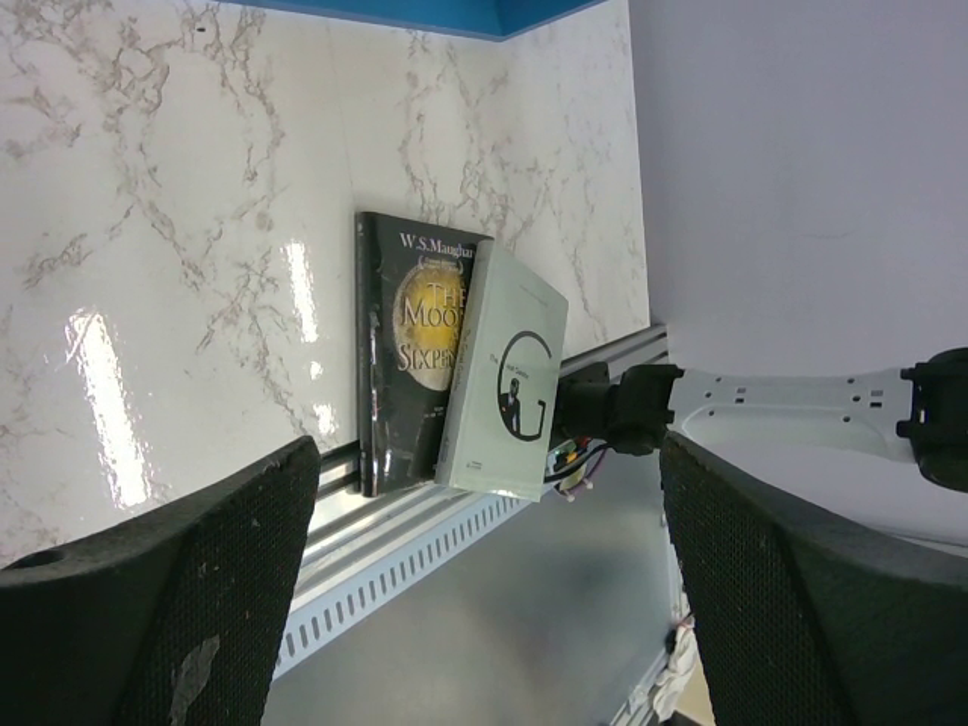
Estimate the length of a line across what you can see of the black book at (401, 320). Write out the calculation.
True size ≈ 22.1 cm
Edge pixels: (366, 495), (422, 222)
Size in pixels = √((422 − 366)² + (495 − 222)²) = 279 px
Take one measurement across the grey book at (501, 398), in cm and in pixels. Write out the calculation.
True size ≈ 21.2 cm
Edge pixels: (488, 490), (522, 264)
Size in pixels = √((522 − 488)² + (490 − 264)²) = 229 px
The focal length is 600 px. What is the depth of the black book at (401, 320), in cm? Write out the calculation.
Distance = focal length × true size / size in pixels = 600 × 22.1 / 279 = 47.5 cm
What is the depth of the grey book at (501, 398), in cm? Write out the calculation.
Distance = focal length × true size / size in pixels = 600 × 21.2 / 229 = 55.5 cm
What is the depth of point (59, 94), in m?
0.304
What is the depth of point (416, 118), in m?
0.499
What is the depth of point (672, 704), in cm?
97.2
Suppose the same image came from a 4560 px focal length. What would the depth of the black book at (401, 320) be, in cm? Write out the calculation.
Distance = focal length × true size / size in pixels = 4560 × 22.1 / 279 = 361.2 cm
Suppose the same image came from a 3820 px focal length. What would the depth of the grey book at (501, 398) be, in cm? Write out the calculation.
Distance = focal length × true size / size in pixels = 3820 × 21.2 / 229 = 353.6 cm
